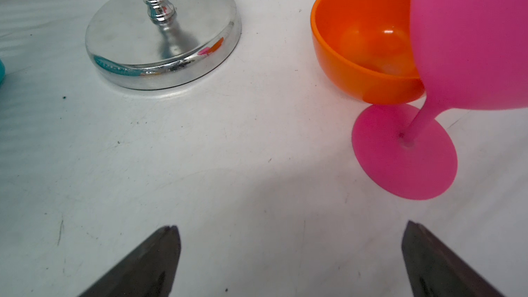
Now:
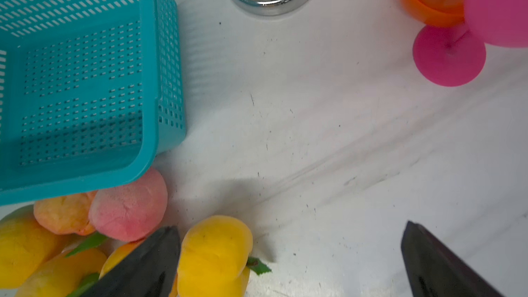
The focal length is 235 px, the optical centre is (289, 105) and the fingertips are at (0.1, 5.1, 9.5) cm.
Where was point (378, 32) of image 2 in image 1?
[301, 116]
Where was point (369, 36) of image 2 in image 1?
[289, 120]
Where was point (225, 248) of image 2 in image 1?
out of view
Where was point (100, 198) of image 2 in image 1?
out of view
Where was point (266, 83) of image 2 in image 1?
[101, 197]
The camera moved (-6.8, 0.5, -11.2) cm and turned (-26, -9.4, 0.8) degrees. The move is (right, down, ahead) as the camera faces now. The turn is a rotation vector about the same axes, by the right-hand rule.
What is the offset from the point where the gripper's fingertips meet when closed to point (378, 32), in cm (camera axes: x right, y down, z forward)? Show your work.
Match in image 1: (301, 116)
Lens distortion: small
With the camera's turn undone = (301, 116) rotated by (26, 9.4, -0.8) degrees = (343, 2)
Parallax in x = 343 - 378 = -35 px
Pixels from centre = 343 - 289 = 54 px
Depth = (focal length × move right - pixels from centre × move ahead) / parallax = (235 × (-6.8) - 54 × (-11.2)) / (-35) = (-1598 - (-604.8)) / (-35) = -993.2 / (-35) = 28.4 cm
Right of the camera ≈ 10.7 cm
Down from the camera ≈ -8.2 cm
From the fingertips = (right, down, depth) - fingertips = (10.7, -8.2, 28.4) - (0.1, 5.1, 9.5) = (10.6, -13.3, 18.9) cm
Between the fingers? no
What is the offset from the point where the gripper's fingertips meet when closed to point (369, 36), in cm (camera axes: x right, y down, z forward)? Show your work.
Match in image 1: (289, 120)
Lens distortion: small
With the camera's turn undone = (289, 120) rotated by (26, 9.4, -0.8) degrees = (330, 7)
Parallax in x = 330 - 369 = -39 px
Pixels from centre = 330 - 289 = 41 px
Depth = (focal length × move right - pixels from centre × move ahead) / parallax = (235 × (-6.8) - 41 × (-11.2)) / (-39) = (-1598 - (-459.2)) / (-39) = -1138.8 / (-39) = 29.2 cm
Right of the camera ≈ 9.9 cm
Down from the camera ≈ -8.0 cm
From the fingertips = (right, down, depth) - fingertips = (9.9, -8.0, 29.2) - (0.1, 5.1, 9.5) = (9.8, -13.1, 19.7) cm
Between the fingers? no
